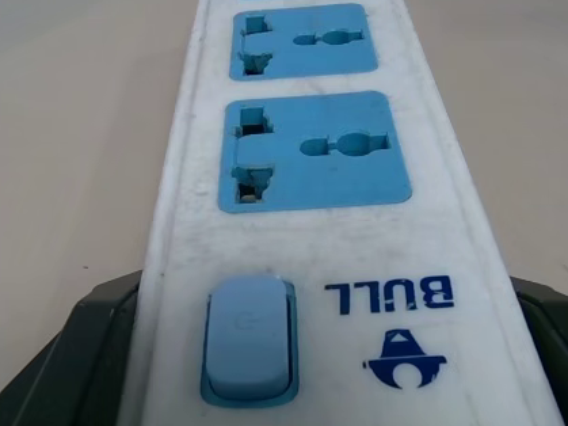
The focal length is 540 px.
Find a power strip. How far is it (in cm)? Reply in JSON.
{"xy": [335, 379], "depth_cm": 6.7}
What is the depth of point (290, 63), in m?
0.116
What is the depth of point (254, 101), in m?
0.108
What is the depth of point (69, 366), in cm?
6.6
